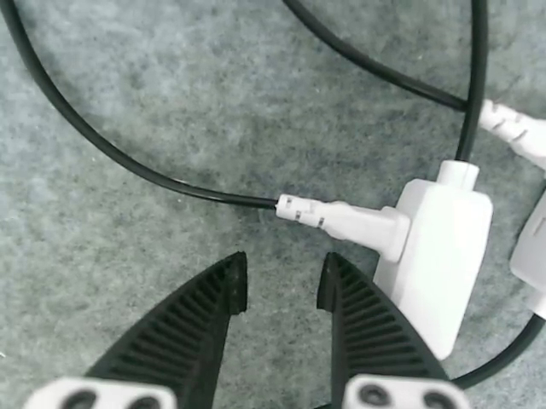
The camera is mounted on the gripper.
- Estimate the distance from the camera to the white socket block at (439,250).
- 11.1 cm
- What's the camera's distance to pixel (153,206)?
- 13.2 cm
- Guess how far pixel (418,167) is from the lens.
- 13.1 cm
- i need the depth for pixel (458,104)
- 12.2 cm
- Tell me the distance from the viewpoint to pixel (233,335).
- 14.3 cm
- Estimate the distance from the camera to pixel (416,262).
- 11.3 cm
- Measure pixel (416,262) to the white socket block at (439,250), straight line.
- 0.7 cm
- Can you tell how far pixel (393,268) is from the camera?
- 12.0 cm
